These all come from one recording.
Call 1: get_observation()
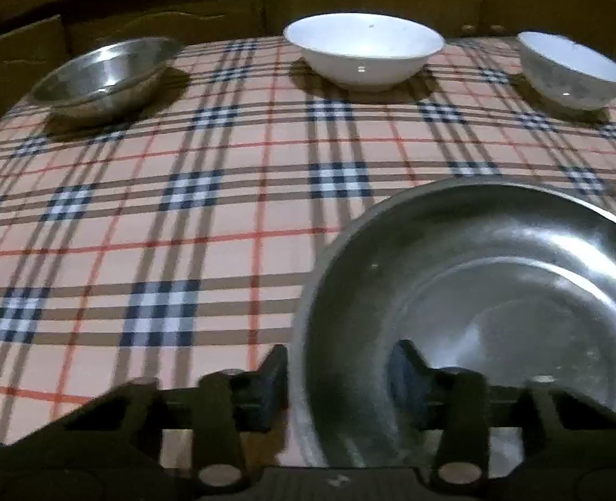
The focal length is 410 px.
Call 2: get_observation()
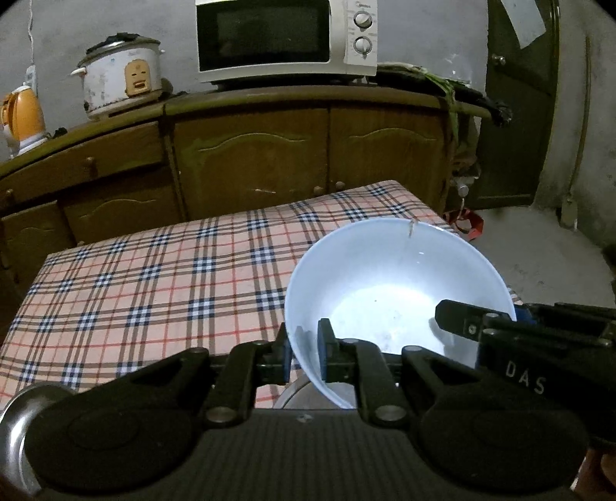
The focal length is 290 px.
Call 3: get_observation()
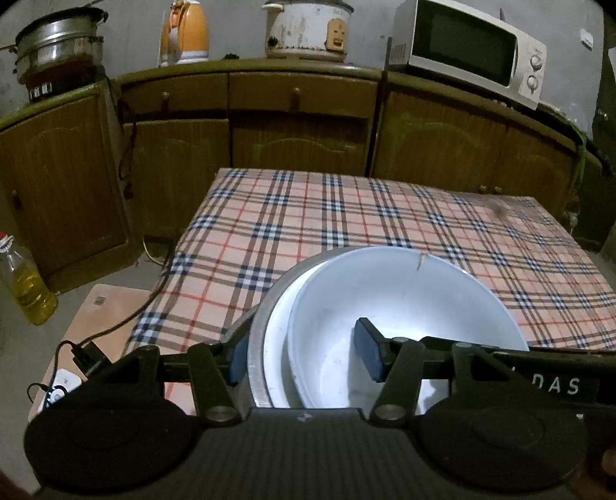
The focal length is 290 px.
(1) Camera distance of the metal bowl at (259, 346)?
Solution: 11.1 cm
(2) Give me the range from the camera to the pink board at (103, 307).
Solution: 42.1 cm
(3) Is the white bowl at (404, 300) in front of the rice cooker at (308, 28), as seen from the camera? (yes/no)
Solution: yes
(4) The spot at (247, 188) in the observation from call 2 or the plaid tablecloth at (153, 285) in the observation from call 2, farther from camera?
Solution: the spot at (247, 188) in the observation from call 2
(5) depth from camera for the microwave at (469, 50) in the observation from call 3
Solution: 54.8 cm
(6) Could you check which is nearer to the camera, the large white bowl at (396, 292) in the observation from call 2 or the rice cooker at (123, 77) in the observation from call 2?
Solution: the large white bowl
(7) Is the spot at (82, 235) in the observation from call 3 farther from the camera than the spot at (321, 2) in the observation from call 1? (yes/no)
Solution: yes
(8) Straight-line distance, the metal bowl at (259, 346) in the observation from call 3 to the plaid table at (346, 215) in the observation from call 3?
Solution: 39.7 cm
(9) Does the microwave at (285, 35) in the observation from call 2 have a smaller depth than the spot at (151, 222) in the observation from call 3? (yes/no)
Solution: yes
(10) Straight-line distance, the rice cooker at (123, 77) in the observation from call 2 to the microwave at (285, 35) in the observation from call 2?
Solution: 46.2 cm
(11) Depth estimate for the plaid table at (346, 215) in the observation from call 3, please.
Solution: 48.1 cm
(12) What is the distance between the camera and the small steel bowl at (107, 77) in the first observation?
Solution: 38.5 cm
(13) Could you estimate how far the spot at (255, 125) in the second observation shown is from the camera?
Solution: 60.4 cm
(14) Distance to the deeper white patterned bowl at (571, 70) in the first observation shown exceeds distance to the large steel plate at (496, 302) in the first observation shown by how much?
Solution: 10.4 cm
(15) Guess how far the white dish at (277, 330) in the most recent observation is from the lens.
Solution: 11.7 cm
